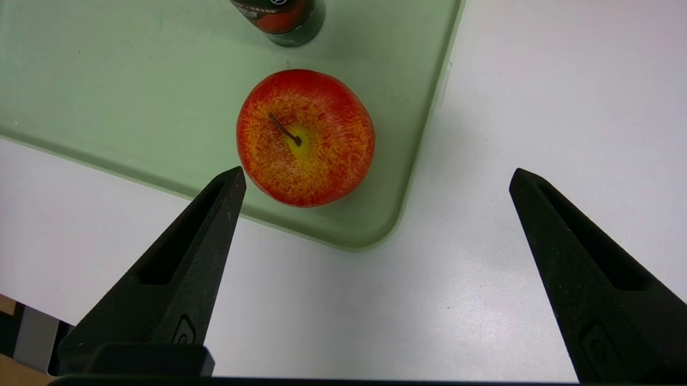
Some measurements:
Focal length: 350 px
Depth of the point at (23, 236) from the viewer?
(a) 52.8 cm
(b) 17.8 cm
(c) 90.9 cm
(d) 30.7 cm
(d) 30.7 cm
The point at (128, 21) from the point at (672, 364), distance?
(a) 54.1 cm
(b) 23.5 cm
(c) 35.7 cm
(c) 35.7 cm
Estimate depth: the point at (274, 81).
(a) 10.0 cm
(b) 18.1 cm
(b) 18.1 cm
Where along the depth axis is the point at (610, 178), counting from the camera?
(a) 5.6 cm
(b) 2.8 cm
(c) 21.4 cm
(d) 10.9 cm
(c) 21.4 cm
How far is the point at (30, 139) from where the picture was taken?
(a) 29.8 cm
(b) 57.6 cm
(a) 29.8 cm
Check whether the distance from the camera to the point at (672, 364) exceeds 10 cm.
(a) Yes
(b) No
(b) No
